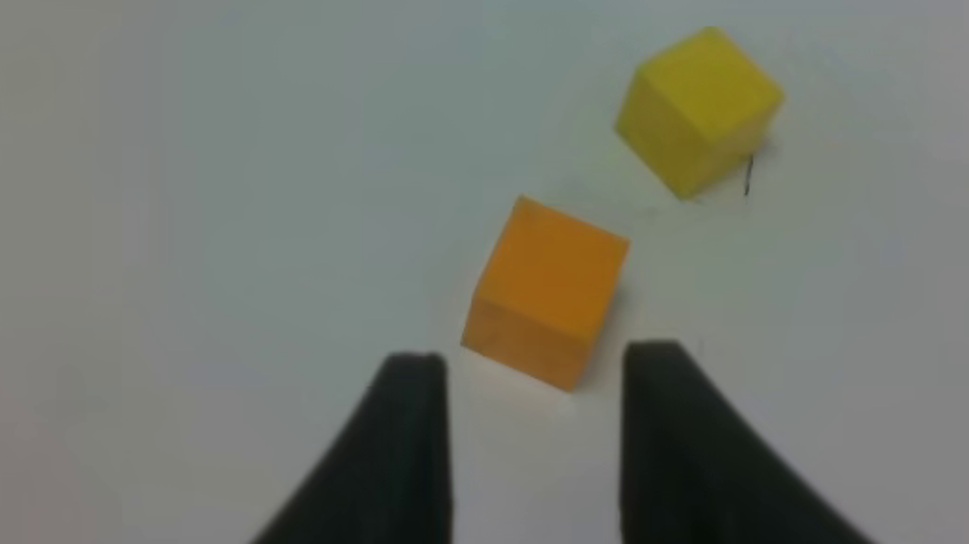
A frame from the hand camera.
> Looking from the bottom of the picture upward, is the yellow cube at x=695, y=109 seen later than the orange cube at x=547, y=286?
Yes
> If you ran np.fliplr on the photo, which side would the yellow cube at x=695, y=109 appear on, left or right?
Left
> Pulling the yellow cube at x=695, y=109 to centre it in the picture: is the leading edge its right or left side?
Left
